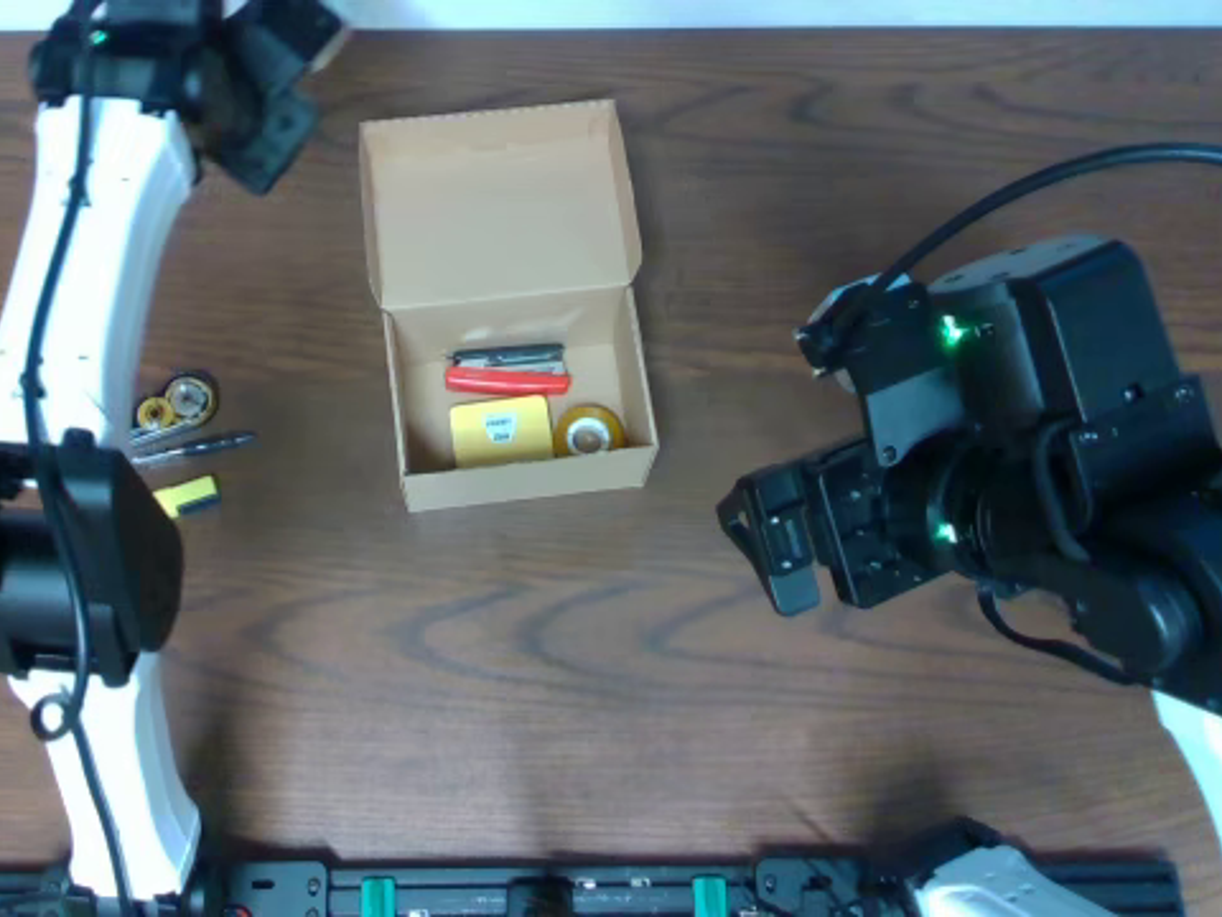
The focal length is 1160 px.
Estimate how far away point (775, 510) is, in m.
0.497
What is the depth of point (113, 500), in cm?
47.8
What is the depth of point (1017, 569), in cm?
42.8
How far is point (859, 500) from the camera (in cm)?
48.7
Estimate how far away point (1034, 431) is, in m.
0.395
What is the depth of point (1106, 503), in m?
0.376
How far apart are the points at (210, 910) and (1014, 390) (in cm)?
56.3
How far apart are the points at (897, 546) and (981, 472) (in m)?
0.060
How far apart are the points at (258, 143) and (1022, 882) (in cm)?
62.5
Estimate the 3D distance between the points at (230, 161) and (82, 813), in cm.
40.4
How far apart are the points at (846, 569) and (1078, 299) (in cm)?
15.9
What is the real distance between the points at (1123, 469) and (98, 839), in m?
0.535
